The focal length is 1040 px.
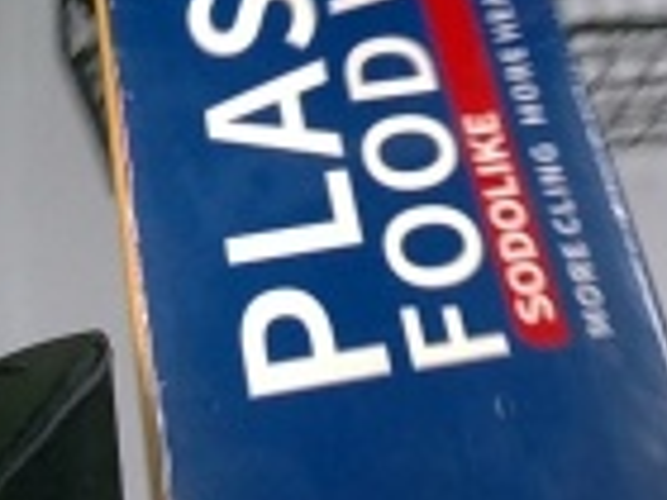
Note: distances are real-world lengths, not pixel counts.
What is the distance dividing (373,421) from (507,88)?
4.3 centimetres

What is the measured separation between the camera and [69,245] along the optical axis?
32.5 cm

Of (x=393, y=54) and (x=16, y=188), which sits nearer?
(x=393, y=54)

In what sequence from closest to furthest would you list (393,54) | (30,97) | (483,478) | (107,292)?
(483,478) → (393,54) → (107,292) → (30,97)

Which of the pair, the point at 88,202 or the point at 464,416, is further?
the point at 88,202

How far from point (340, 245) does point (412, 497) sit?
28 mm

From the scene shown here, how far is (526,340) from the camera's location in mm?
106

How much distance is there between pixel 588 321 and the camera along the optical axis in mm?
107

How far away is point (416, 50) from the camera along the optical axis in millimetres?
122

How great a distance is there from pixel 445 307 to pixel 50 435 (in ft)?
0.145

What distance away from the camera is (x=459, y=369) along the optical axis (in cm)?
10.5

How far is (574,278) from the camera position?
10.9cm

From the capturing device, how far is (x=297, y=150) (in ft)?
0.383

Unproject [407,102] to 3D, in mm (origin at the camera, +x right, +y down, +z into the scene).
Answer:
(9, -17, 119)

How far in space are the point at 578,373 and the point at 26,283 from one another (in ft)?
0.808

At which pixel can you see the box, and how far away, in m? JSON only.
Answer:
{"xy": [435, 369], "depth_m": 0.105}

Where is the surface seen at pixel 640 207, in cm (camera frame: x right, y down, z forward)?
(10.0, -1.4, 33.2)

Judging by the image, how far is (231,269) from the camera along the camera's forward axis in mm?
111
